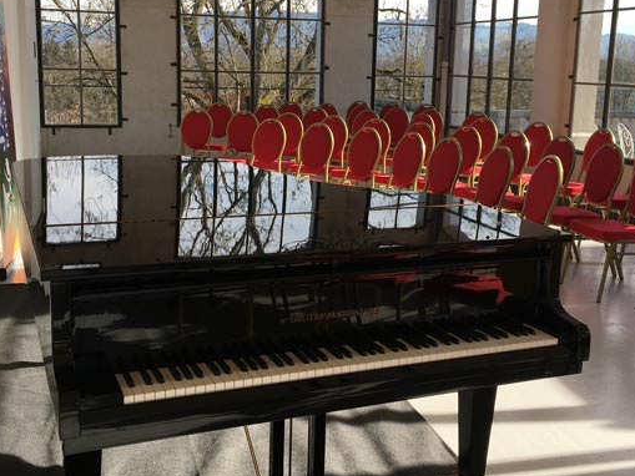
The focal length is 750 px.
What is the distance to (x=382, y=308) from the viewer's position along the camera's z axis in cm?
217

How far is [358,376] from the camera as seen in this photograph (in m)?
2.05

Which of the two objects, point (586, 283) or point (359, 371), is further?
point (586, 283)

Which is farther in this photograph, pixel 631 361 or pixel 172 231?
pixel 631 361

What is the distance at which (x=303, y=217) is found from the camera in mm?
2708

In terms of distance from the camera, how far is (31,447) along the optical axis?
3050 millimetres

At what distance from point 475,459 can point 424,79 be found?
1033 centimetres

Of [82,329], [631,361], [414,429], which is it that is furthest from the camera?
[631,361]

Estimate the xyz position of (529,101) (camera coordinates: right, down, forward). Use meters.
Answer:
(2.90, -1.86, 10.14)

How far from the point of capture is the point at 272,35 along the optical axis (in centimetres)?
1129

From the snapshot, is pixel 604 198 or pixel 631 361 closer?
pixel 631 361

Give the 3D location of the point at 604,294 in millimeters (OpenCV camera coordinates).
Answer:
(2016, 397, 5290)

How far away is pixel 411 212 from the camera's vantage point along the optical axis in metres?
2.82

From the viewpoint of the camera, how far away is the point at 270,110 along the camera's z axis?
943 centimetres

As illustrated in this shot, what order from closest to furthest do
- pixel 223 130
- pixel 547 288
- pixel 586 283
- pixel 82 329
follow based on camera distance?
pixel 82 329, pixel 547 288, pixel 586 283, pixel 223 130

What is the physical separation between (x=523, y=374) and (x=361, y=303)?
1.76ft

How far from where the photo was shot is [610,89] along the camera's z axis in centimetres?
860

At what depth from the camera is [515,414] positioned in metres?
3.45

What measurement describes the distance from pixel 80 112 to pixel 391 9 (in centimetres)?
508

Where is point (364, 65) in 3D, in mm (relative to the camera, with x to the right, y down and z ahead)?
(758, -2761, 11855)

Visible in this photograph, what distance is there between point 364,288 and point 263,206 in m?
1.02

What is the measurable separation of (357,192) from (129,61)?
326 inches

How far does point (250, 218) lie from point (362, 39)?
9.60 meters
